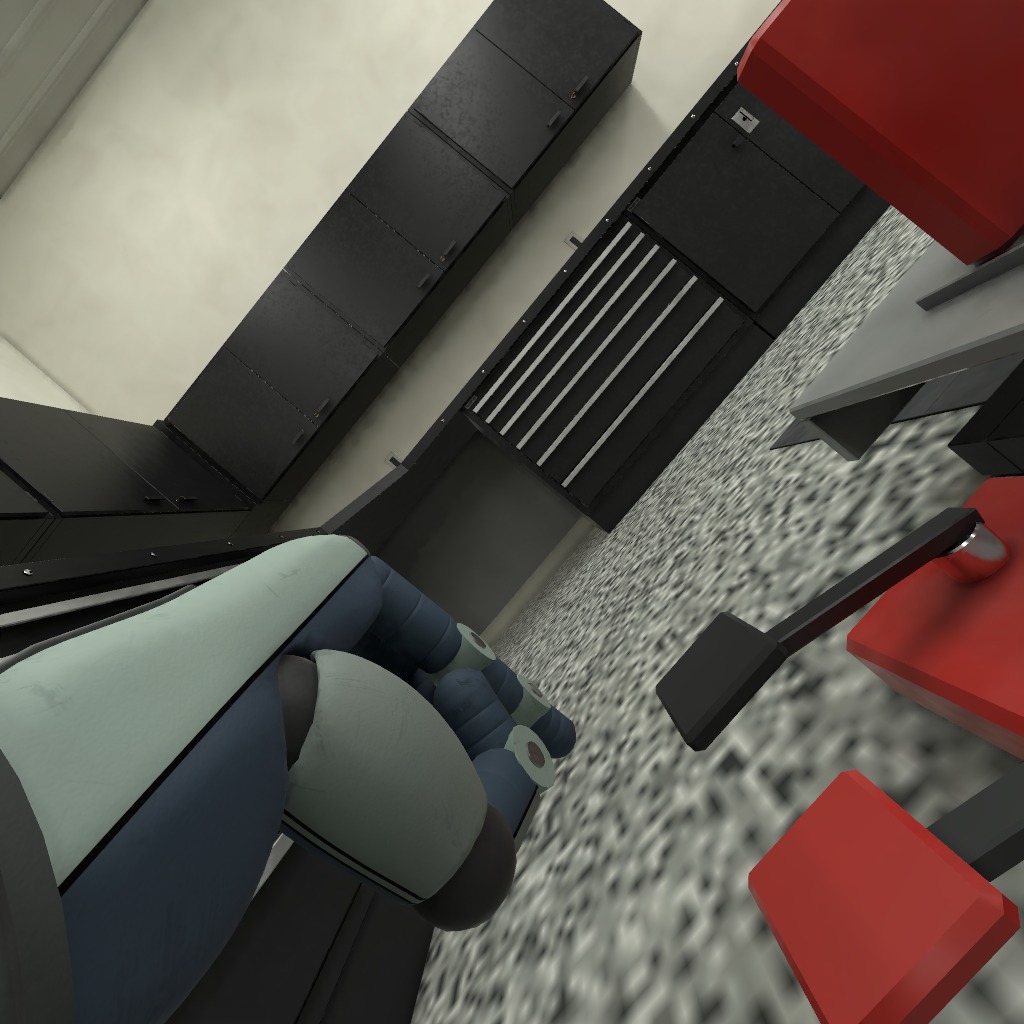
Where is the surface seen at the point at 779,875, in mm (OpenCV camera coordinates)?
(110, 149, 218)

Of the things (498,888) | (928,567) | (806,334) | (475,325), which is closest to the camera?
(498,888)

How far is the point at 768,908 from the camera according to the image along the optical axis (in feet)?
0.694

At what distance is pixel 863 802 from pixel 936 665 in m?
0.201

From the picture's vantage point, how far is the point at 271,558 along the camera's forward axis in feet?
0.320

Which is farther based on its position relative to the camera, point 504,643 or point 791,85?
point 504,643

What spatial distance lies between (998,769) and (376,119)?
155.21 inches

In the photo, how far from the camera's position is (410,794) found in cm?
7.4

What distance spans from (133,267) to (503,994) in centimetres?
408.6

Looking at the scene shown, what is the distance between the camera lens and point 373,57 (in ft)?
10.372

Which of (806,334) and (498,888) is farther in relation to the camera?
(806,334)

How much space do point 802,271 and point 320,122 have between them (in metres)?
2.874

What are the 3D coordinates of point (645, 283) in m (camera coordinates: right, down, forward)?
(0.604, -1.034, 2.402)

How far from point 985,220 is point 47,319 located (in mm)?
4476

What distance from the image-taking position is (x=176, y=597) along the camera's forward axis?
3.34 inches

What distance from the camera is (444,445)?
273.4 cm

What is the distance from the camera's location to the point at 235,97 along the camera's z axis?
3.212m

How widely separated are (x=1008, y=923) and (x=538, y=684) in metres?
1.468

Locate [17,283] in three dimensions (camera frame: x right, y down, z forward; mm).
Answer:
(-3089, -1427, 3314)

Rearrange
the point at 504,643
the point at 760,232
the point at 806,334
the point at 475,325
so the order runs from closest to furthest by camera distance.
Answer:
the point at 806,334 → the point at 760,232 → the point at 504,643 → the point at 475,325

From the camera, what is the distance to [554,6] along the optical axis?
2749mm

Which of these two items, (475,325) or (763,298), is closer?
(763,298)

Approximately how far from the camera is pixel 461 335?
3170 millimetres
